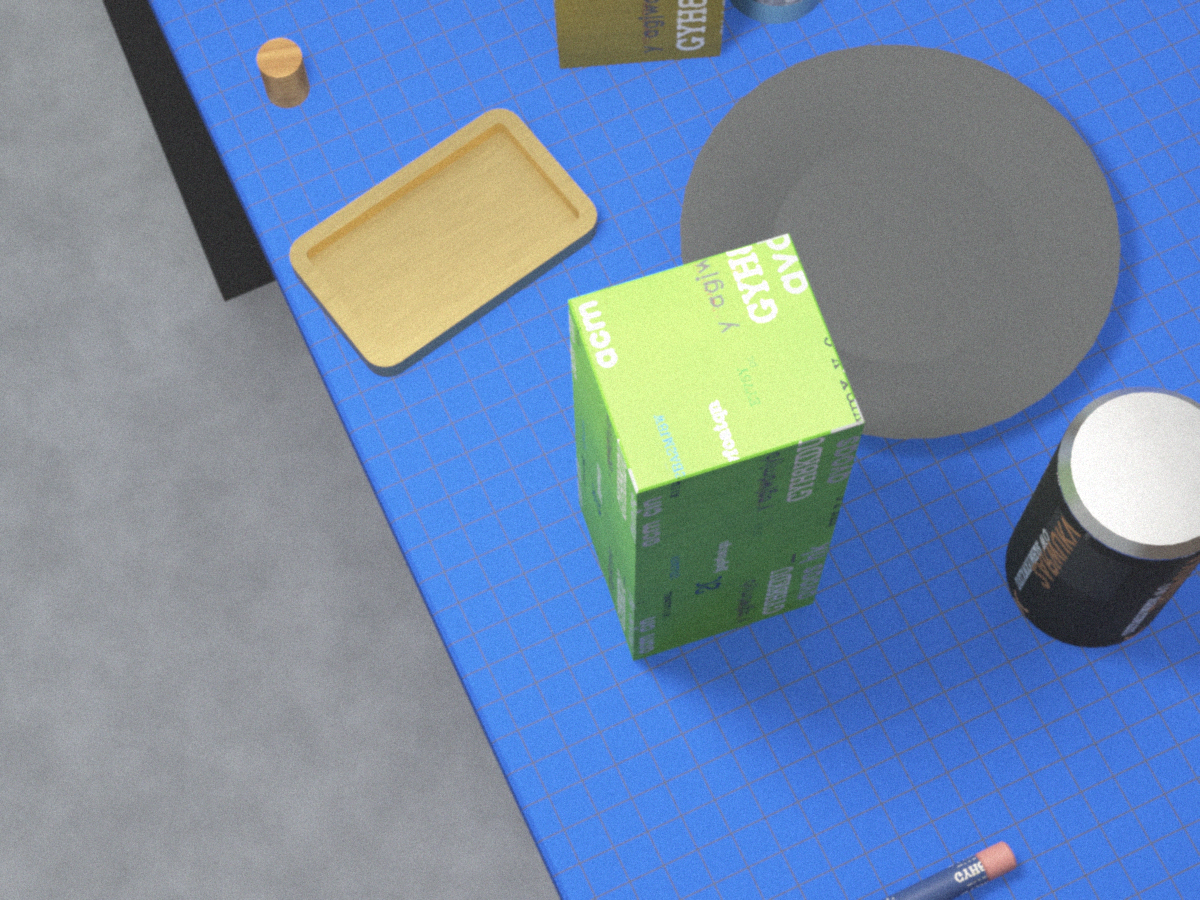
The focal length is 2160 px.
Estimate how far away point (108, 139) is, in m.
1.98
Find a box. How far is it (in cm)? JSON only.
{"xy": [710, 442], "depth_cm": 68.9}
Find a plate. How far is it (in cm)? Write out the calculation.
Pixel: (920, 227)
Opposite edges: (760, 83), (1068, 374)
Size in pixels = √((1068 − 760)² + (374 − 83)²) = 424 px
Physical size ≈ 18.5 cm
Depth = focal length × physical size / size in pixels = 2160 × 18.5 / 424 = 94.2 cm
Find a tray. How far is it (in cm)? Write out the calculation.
Pixel: (443, 242)
Opposite edges: (329, 319), (556, 162)
Size in pixels = √((556 − 329)² + (319 − 162)²) = 276 px
Physical size ≈ 12.1 cm
Depth = focal length × physical size / size in pixels = 2160 × 12.1 / 276 = 94.7 cm
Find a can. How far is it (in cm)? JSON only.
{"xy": [1111, 519], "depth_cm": 76.1}
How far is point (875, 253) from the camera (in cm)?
93.0
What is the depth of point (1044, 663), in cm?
86.9
